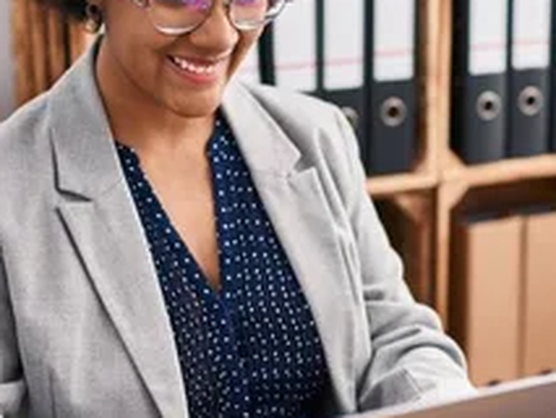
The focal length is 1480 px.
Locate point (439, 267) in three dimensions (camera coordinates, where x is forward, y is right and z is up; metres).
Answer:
(2.50, 0.28, -0.10)

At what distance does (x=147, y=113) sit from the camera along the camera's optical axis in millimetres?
1580

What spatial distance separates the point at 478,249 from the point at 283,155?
97cm

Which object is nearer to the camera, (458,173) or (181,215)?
(181,215)

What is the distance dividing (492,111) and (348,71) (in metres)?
0.30

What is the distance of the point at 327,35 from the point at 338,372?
880 mm

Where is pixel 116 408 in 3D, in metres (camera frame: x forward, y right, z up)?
(1.46, -0.16, -0.20)

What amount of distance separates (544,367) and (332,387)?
1.16 m

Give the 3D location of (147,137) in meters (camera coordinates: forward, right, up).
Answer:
(1.58, -0.14, 0.08)

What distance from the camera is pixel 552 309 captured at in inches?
104

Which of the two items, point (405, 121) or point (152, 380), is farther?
point (405, 121)

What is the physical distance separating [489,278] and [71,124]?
1201 mm

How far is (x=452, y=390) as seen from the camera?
5.04 ft

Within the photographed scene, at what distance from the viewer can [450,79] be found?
98.8 inches

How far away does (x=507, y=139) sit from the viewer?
2.56 metres

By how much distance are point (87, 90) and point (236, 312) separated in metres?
0.28

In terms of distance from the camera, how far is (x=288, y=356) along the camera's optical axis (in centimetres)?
157

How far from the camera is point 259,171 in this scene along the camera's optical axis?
1617mm

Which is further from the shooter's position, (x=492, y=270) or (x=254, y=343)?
(x=492, y=270)

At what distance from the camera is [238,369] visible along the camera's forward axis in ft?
5.06

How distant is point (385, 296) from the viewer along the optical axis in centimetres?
167
